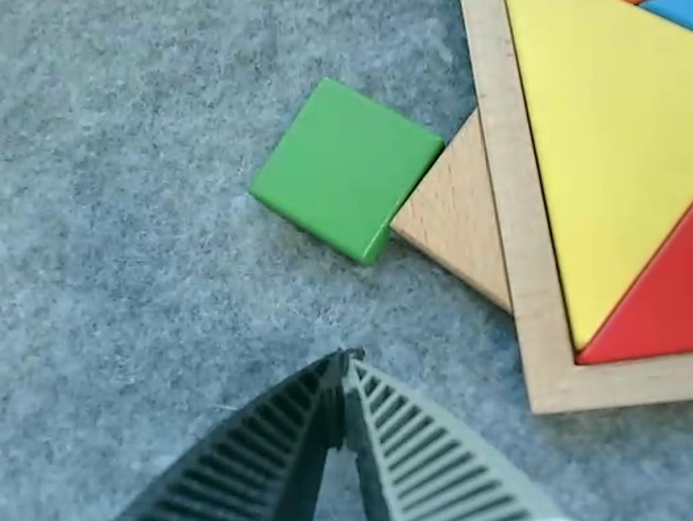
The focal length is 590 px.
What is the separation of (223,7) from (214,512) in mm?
143

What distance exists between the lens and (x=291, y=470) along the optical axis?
9.4cm

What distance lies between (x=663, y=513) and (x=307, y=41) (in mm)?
141

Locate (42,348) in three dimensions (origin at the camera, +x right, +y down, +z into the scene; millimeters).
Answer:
(-85, 25, 168)

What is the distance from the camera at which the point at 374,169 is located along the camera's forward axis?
0.139 m

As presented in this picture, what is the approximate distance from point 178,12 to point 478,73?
96 millimetres

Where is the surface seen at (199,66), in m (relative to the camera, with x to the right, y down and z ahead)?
(-0.042, -0.055, 0.174)

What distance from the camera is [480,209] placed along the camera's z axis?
13.2cm

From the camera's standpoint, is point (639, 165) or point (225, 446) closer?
point (225, 446)

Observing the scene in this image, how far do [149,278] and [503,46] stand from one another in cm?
10.7

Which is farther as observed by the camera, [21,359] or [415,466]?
[21,359]

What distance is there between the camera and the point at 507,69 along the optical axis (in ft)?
0.443

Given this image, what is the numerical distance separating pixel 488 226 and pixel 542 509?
66 millimetres

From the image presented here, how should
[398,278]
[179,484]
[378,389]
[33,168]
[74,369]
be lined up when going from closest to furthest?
1. [179,484]
2. [378,389]
3. [398,278]
4. [74,369]
5. [33,168]

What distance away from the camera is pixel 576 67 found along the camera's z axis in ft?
0.426

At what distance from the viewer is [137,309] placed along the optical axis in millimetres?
162

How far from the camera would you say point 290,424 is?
4.16 inches

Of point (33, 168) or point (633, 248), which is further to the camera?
point (33, 168)

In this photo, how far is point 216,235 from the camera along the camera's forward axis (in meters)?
0.160

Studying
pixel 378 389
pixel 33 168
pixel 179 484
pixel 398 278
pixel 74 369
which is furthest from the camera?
pixel 33 168

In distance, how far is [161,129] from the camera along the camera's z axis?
173 mm

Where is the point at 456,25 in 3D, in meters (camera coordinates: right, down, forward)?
(0.028, -0.059, 0.153)
